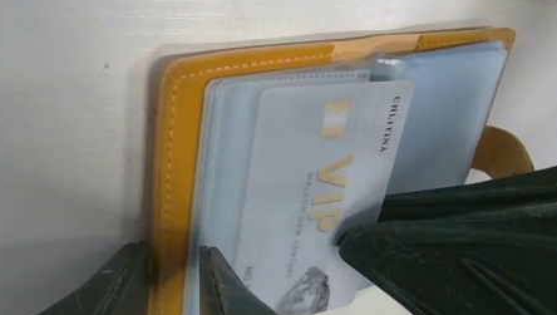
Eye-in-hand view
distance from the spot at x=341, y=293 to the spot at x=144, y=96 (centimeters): 12
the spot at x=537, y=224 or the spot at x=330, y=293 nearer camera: spot at x=537, y=224
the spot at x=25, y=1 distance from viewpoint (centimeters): 10
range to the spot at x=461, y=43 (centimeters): 20
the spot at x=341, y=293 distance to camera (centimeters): 21
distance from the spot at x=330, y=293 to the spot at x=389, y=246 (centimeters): 4
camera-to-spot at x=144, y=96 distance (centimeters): 13
